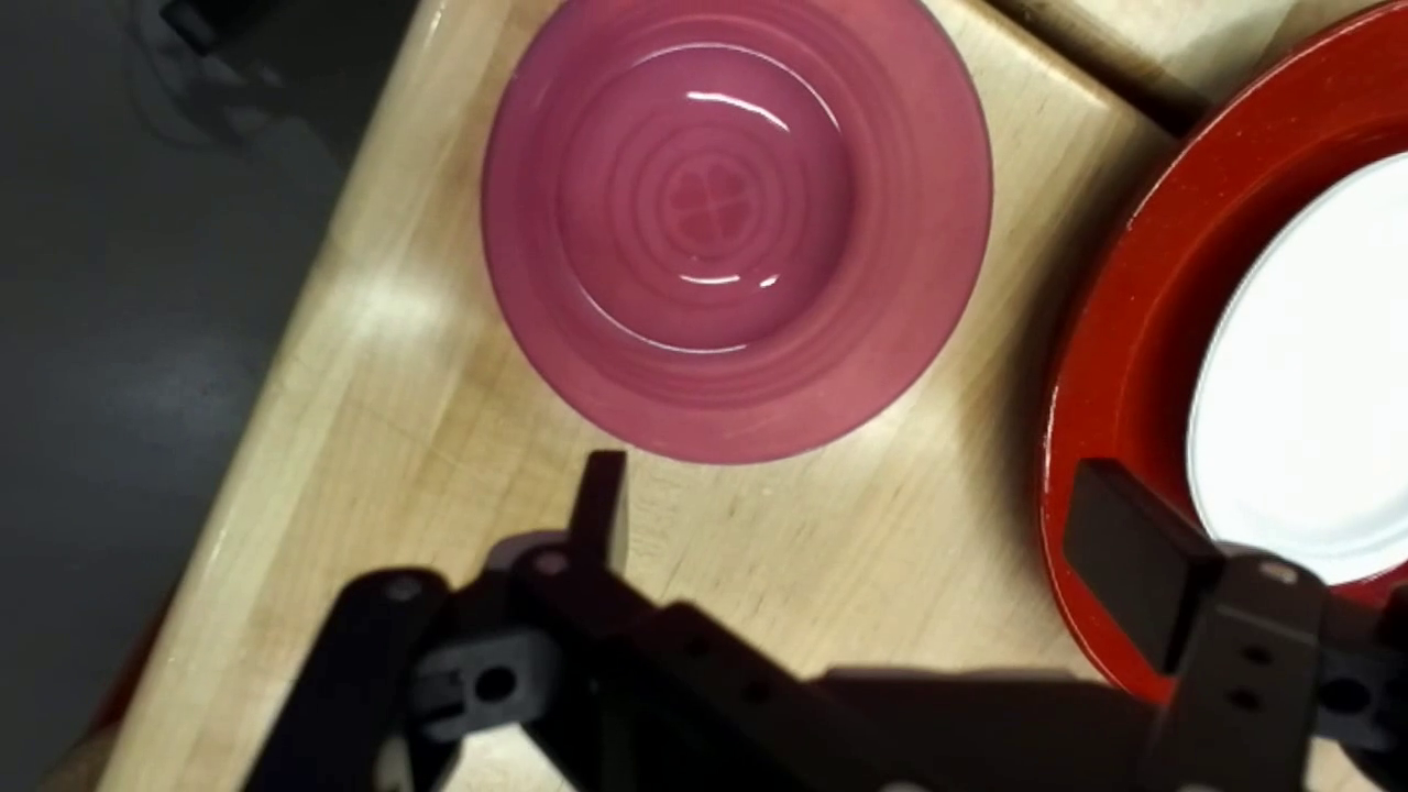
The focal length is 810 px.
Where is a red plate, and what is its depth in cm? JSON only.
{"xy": [1317, 119], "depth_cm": 23.9}
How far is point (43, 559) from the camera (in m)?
1.179
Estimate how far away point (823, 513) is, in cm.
26.3
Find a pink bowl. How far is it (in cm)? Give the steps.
Pixel: (740, 168)
Edges: (485, 231), (987, 231)
Span in pixels = 987 - 485 = 502 px
Physical span ≈ 12.5 cm
Distance from the camera = focal length * physical span / span in pixels = 810 * 12.5 / 502 = 20.2 cm
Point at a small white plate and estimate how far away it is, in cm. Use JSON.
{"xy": [1298, 425], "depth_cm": 28.2}
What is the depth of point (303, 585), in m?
0.232
